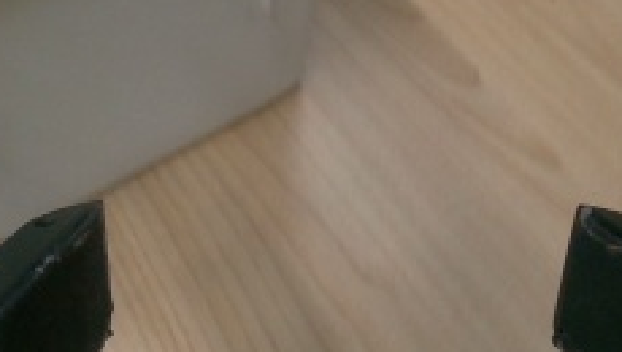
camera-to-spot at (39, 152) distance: 7.3 inches
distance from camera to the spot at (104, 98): 7.3 inches
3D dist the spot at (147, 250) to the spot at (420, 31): 6.2 inches
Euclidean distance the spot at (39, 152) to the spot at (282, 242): 3.6 inches
